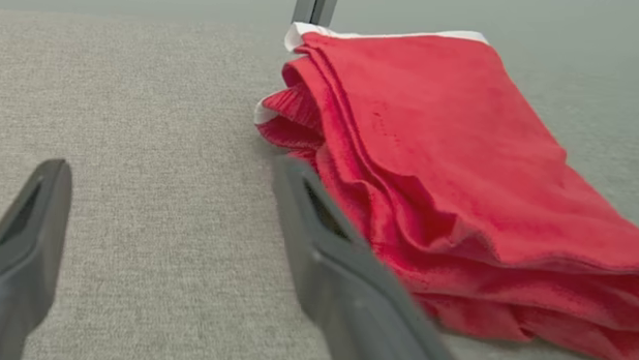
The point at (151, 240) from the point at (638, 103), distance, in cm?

42.1 centimetres

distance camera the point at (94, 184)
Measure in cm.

22.0 centimetres

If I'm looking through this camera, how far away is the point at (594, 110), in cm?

42.9 centimetres

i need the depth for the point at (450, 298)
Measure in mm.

207 millimetres

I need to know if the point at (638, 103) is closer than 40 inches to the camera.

Yes

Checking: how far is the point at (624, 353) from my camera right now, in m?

0.229 metres

